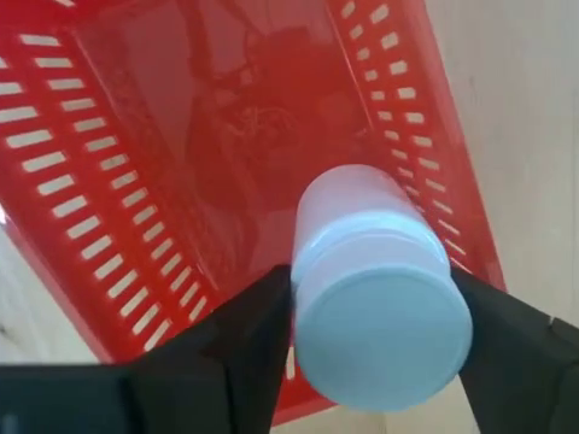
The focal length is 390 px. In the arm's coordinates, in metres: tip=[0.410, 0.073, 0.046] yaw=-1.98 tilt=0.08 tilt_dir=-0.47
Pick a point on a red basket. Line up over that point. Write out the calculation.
Red basket: pixel (151, 118)
Going straight down, the gripper lands at: (365, 284)
Offset right in the image ≈ -0.072 m
Offset up in the image ≈ 0.044 m
Image right, in the arm's axes = (cos(yaw), sin(yaw)) = (cos(-1.98), sin(-1.98)) = (-0.398, -0.917)
Image up, in the arm's axes = (-sin(yaw), cos(yaw)) = (0.917, -0.398)
Move = offset right × image right + offset up × image up = -0.072 × (-0.398, -0.917) + 0.044 × (0.917, -0.398) = (0.069, 0.049) m
New position = tip + move = (0.410, 0.073) + (0.069, 0.049) = (0.479, 0.122) m
Distance to move = √(0.069² + 0.049²) = 0.085 m
Lined up already (within 0.02 m)? 0.085 ≥ 0.02, so no
